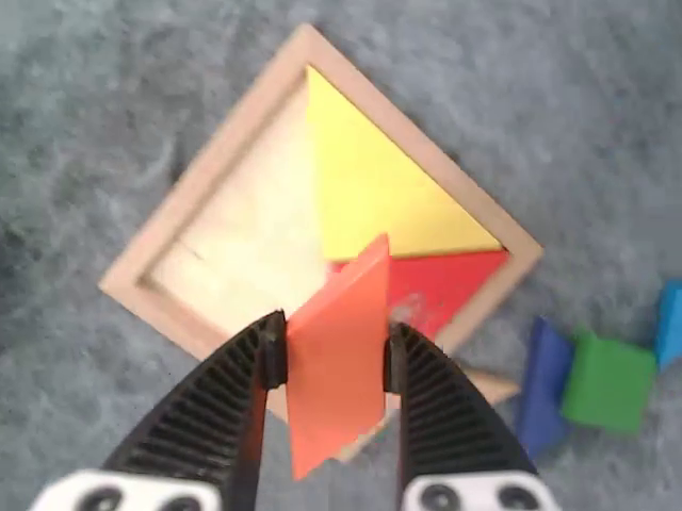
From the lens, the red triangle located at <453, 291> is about 19 cm away.
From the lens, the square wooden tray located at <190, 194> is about 18 cm away.
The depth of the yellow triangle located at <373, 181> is 18 cm.
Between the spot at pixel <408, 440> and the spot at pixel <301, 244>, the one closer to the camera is the spot at pixel <408, 440>.
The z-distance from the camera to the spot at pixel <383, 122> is 17 cm.
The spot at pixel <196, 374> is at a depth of 10 cm.
